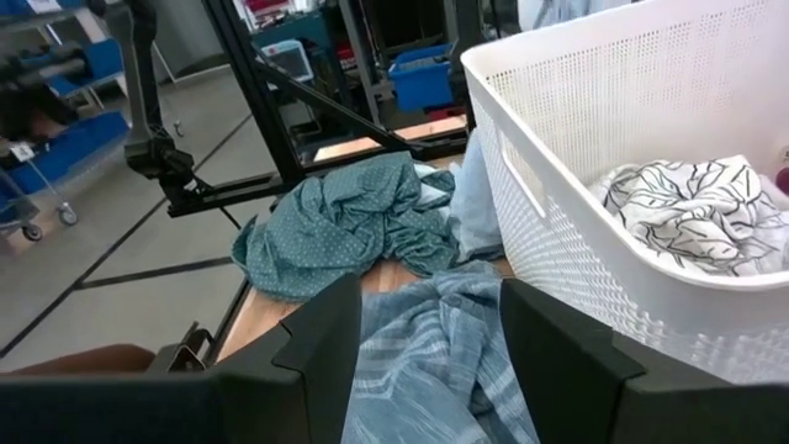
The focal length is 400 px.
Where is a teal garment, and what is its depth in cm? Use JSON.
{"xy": [349, 221], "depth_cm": 49.7}
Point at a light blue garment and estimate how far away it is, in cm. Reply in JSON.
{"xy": [472, 211], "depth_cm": 45.2}
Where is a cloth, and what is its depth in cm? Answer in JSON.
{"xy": [437, 395], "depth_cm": 24.6}
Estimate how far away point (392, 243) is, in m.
0.495
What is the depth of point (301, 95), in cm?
66.7
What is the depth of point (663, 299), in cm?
12.3
